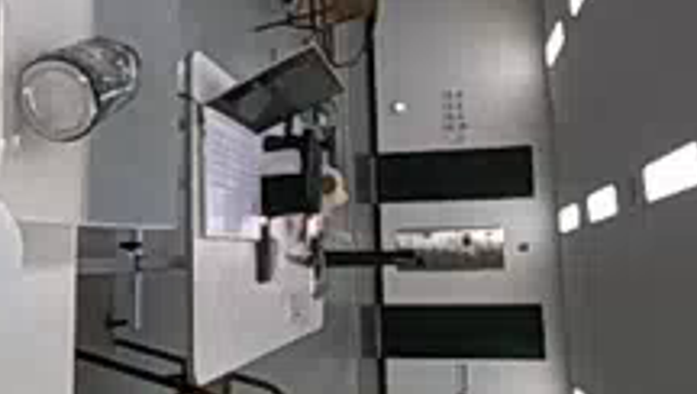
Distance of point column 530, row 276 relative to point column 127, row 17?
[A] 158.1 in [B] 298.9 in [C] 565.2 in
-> B
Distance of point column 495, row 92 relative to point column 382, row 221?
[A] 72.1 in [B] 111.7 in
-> A
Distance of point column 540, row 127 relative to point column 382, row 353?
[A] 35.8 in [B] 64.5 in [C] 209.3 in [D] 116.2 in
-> D
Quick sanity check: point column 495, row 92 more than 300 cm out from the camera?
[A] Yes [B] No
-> A
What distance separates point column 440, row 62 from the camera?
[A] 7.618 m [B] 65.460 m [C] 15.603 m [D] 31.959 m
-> A
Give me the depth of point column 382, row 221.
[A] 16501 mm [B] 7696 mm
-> B
